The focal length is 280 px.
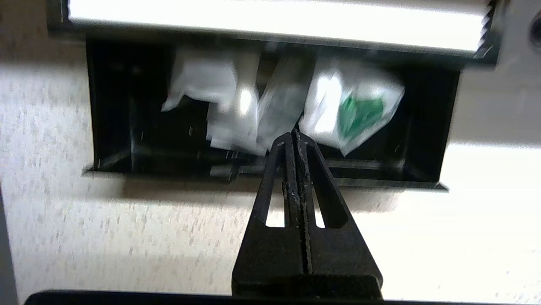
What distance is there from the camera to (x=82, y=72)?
19.3cm

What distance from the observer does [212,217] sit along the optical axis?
0.727 ft

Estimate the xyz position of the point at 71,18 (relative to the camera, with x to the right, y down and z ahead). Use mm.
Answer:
(-92, -64, 126)

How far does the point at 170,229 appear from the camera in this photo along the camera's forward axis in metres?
0.22

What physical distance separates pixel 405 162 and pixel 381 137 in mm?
25

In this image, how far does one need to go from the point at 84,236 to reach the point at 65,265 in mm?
32

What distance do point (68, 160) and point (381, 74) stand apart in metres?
0.23

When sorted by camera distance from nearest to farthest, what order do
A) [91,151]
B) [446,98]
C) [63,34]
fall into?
[63,34] < [446,98] < [91,151]

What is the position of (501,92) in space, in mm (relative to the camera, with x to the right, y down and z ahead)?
(176, -48, 208)

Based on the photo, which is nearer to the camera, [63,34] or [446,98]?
[63,34]

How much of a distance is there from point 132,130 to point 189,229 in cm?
8.9

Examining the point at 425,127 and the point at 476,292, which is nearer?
the point at 425,127

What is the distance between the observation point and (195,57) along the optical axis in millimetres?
152

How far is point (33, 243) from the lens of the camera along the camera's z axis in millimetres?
220

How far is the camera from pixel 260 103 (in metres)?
0.17

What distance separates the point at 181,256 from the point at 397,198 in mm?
185

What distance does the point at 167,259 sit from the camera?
0.747 feet

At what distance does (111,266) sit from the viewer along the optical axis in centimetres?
22.7

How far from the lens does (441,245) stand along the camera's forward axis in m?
0.23

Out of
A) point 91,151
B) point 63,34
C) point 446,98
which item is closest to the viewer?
point 63,34

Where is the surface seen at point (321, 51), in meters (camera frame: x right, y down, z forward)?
(0.025, -0.052, 0.136)

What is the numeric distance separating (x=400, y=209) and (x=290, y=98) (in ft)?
0.46
